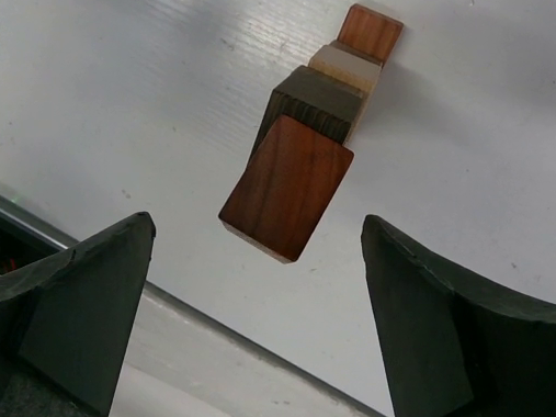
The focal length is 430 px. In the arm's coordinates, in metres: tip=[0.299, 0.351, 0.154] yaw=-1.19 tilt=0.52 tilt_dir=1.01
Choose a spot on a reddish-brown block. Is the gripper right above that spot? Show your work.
Reddish-brown block: pixel (280, 199)
Going straight down, the gripper lands at: (255, 223)
Offset right in the image ≈ 0.009 m
Offset up in the image ≈ 0.011 m
Image right, in the arm's axes = (cos(yaw), sin(yaw)) = (cos(-1.19), sin(-1.19)) = (0.372, -0.928)
Image up, in the arm's axes = (-sin(yaw), cos(yaw)) = (0.928, 0.372)
Move = offset right × image right + offset up × image up = 0.009 × (0.372, -0.928) + 0.011 × (0.928, 0.372) = (0.014, -0.004) m
Target = tip + move = (0.299, 0.351) + (0.014, -0.004) = (0.313, 0.347) m
Distance to move = √(0.014² + (-0.004)²) = 0.015 m
Lined up (within 0.02 m)? 0.015 < 0.02, so yes
